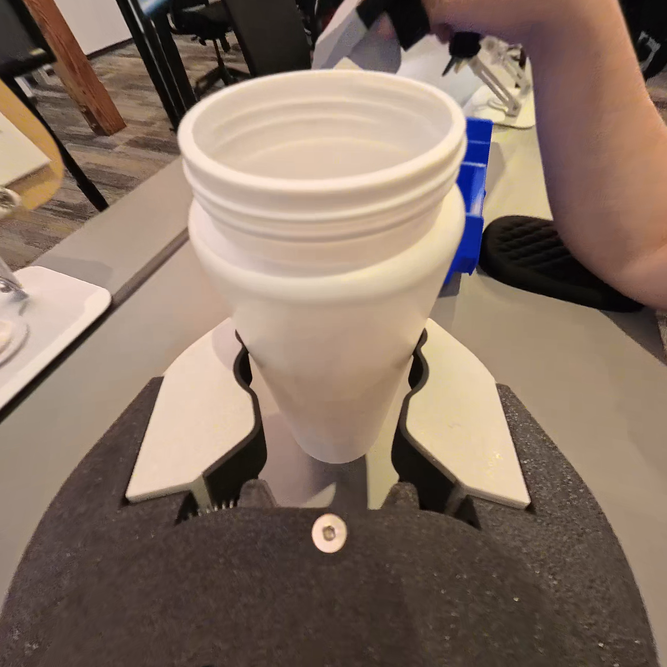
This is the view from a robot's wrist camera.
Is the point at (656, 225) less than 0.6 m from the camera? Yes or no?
Yes.
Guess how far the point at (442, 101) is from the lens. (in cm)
It's about 6.2 cm away.
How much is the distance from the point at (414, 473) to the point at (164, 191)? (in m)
Best guess: 0.585 m.
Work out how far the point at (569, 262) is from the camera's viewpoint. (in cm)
The depth is 33.6 cm.
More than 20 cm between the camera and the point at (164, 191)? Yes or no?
Yes.
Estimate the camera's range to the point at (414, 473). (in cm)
Looks like 7.1 cm.
